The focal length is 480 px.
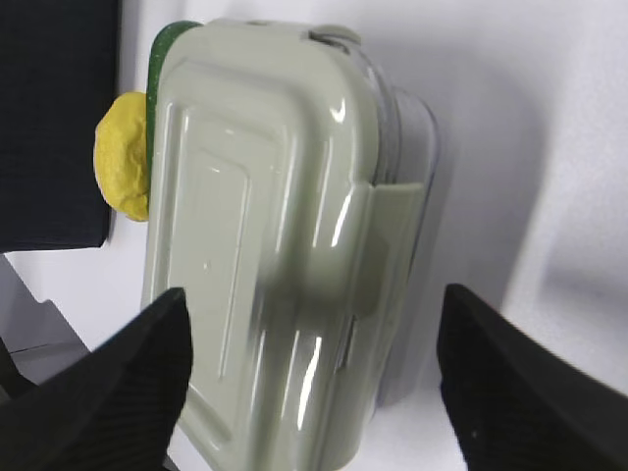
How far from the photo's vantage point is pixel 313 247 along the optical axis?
0.378 ft

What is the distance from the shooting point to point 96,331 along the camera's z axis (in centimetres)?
40.5

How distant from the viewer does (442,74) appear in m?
0.151

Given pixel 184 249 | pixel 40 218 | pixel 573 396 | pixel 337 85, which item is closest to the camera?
pixel 573 396

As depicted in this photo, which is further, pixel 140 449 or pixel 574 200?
pixel 574 200

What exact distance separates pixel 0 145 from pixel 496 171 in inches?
11.27

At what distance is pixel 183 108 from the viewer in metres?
0.152

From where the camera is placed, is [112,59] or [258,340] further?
[112,59]

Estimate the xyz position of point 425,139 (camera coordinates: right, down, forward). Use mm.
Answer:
(30, -21, 132)

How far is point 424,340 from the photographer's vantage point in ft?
0.539

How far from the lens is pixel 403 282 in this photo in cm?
14.0

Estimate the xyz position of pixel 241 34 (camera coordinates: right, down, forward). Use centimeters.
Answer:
(-2.0, -4.9, 13.1)

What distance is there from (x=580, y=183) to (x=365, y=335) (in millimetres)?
67

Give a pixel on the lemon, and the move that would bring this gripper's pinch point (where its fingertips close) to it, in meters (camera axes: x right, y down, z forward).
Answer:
(123, 167), offset (-0.094, -0.050, 0.119)

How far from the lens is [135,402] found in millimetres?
88

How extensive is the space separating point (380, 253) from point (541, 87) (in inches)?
2.51

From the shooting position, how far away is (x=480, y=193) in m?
0.145

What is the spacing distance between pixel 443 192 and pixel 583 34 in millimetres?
57
